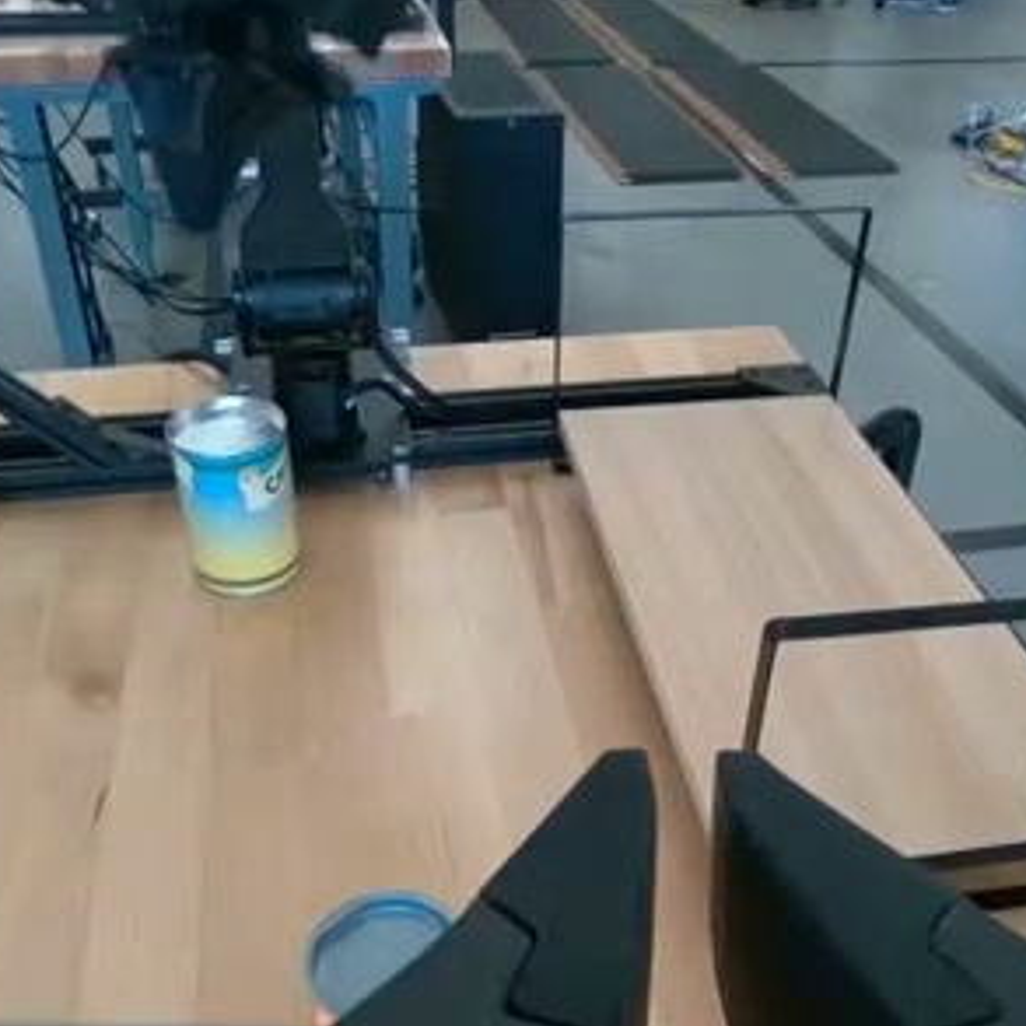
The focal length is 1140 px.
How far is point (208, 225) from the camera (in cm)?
53.8
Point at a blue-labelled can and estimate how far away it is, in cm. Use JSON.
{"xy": [225, 432], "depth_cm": 64.1}
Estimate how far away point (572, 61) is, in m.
5.092
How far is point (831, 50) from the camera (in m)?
5.382
